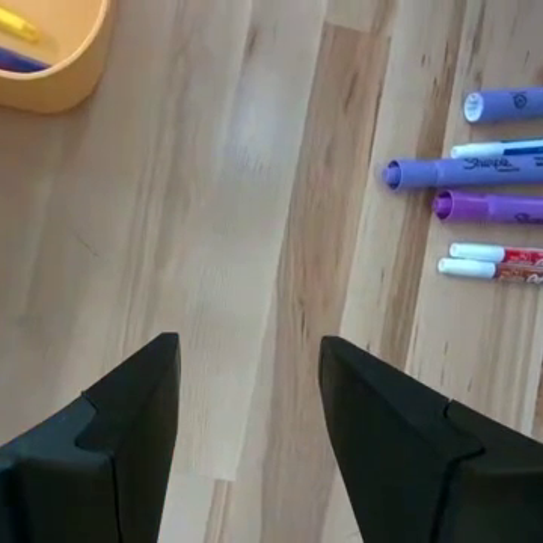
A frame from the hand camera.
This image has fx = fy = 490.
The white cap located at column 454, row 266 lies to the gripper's right.
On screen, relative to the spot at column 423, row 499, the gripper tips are higher.
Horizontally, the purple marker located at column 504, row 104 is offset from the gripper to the right.
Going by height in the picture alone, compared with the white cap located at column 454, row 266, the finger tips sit lower.
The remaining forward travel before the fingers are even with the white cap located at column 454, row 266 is 0.180 m.
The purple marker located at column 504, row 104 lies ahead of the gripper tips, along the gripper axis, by 0.213 m.
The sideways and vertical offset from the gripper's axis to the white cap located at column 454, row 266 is 0.133 m to the right and 0.039 m down.
